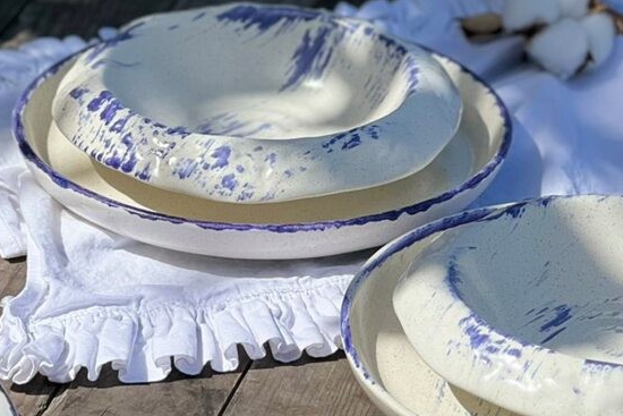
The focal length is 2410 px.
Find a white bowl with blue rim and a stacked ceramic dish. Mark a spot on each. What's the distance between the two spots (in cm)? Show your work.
White bowl with blue rim: at (262, 218), depth ≈ 129.7 cm
Stacked ceramic dish: at (259, 133), depth ≈ 138.3 cm
Difference in the image plane ≈ 4.5 cm
Depth difference = 138.3 − 129.7 = 8.6 cm
Straight-line distance = √(difference in the image plane² + depth difference²) = √(4.5² + 8.6²) = 9.7 cm
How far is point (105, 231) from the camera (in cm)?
132.9
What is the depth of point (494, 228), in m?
1.240
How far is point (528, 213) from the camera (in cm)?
125.1
